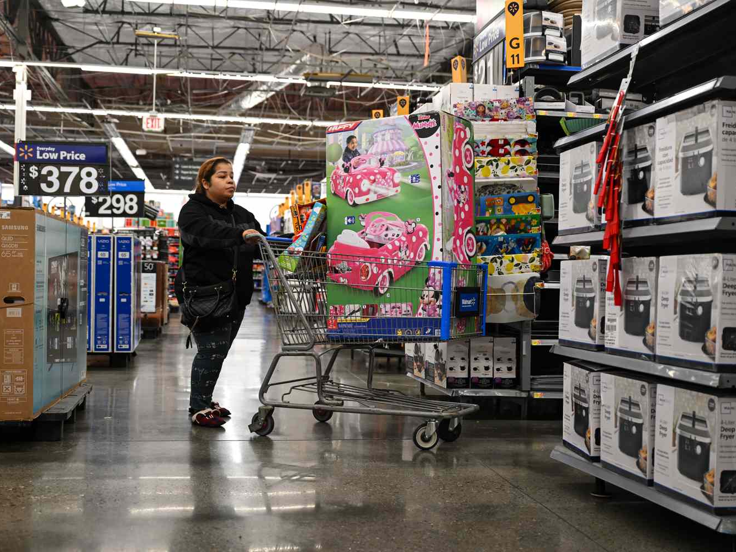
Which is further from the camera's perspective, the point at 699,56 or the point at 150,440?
the point at 150,440

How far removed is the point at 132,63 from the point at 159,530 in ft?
52.4

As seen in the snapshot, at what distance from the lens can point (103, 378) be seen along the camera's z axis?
260 inches

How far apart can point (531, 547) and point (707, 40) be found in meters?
2.03

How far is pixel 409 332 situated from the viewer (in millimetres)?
3924

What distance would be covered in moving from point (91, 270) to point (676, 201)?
20.8ft

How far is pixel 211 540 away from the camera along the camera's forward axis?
248 cm

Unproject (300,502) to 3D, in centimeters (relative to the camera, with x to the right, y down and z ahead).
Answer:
(-27, 90, 293)

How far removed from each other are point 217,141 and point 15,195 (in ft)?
45.9

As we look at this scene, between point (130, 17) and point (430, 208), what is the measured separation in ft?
38.2

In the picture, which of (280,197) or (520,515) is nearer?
(520,515)

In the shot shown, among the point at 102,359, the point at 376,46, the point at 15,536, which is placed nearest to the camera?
the point at 15,536

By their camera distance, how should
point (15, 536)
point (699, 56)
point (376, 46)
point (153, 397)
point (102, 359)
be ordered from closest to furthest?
point (15, 536), point (699, 56), point (153, 397), point (102, 359), point (376, 46)

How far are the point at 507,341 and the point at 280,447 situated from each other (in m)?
1.83

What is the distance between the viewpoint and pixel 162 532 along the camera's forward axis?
2.54 m

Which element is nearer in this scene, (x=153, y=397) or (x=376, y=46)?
(x=153, y=397)

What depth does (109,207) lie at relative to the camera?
427 inches

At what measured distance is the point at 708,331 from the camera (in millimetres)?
2357

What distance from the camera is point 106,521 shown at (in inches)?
104

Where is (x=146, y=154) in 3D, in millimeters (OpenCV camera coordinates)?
(-7835, -4289, 26099)

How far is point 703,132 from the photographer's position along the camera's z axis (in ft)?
7.80

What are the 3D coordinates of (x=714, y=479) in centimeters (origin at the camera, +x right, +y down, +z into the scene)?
(106, 62, 229)

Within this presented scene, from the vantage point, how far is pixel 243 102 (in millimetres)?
17123
